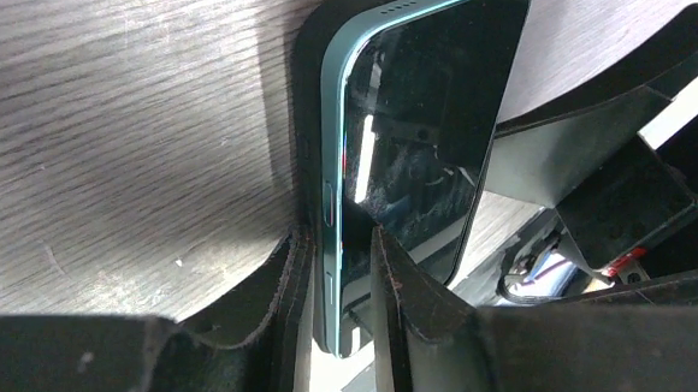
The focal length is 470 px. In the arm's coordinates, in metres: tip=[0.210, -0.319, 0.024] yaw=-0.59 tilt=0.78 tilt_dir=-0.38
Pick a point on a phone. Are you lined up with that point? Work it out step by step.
Phone: at (401, 65)
Spot straight below the gripper: (342, 234)
Error right in the image ≈ 0.012 m
Error up in the image ≈ 0.058 m
Image right, in the arm's axes = (cos(yaw), sin(yaw)) = (cos(-0.59), sin(-0.59)) = (0.831, -0.556)
Image up, in the arm's axes = (-sin(yaw), cos(yaw)) = (0.556, 0.831)
Move = error right · image right + error up · image up = 0.012 · (0.831, -0.556) + 0.058 · (0.556, 0.831) = (0.042, 0.042) m
Goal = tip + move = (0.210, -0.319) + (0.042, 0.042) = (0.252, -0.277) m
Length of the move = √(0.042² + 0.042²) = 0.059 m
Lined up (within 0.02 m)? 0.059 ≥ 0.02, so no
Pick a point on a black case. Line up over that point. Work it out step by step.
Black case: at (336, 11)
Spot straight below the gripper: (342, 234)
Error right in the image ≈ 0.003 m
Error up in the image ≈ 0.069 m
Image right, in the arm's axes = (cos(yaw), sin(yaw)) = (cos(-0.59), sin(-0.59)) = (0.831, -0.556)
Image up, in the arm's axes = (-sin(yaw), cos(yaw)) = (0.556, 0.831)
Move = error right · image right + error up · image up = 0.003 · (0.831, -0.556) + 0.069 · (0.556, 0.831) = (0.041, 0.056) m
Goal = tip + move = (0.210, -0.319) + (0.041, 0.056) = (0.251, -0.263) m
Length of the move = √(0.041² + 0.056²) = 0.069 m
Lined up already (within 0.02 m)? 0.069 ≥ 0.02, so no
